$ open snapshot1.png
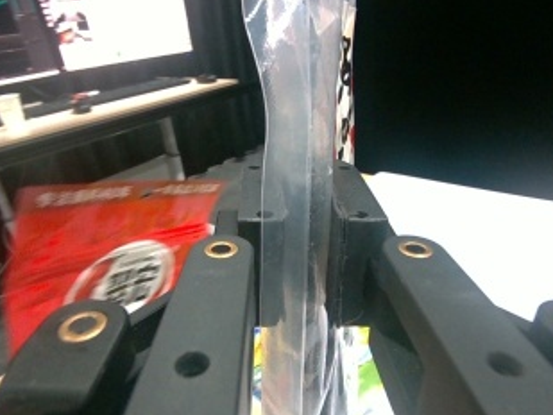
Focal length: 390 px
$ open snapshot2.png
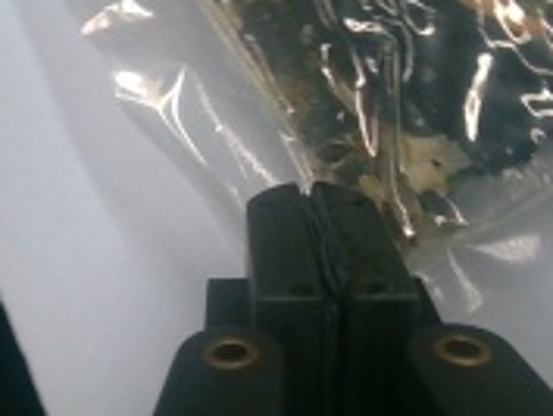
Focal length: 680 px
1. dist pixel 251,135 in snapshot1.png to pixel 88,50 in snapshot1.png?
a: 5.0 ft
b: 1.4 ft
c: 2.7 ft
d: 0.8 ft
a
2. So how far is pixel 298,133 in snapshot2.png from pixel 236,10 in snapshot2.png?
0.1 ft.
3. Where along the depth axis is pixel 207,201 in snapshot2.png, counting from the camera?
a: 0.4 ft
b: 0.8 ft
a
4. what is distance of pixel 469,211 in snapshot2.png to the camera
0.4 ft.
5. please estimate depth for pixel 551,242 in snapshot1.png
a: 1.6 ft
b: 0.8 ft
a
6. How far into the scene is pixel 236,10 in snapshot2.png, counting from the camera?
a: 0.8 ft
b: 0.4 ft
b
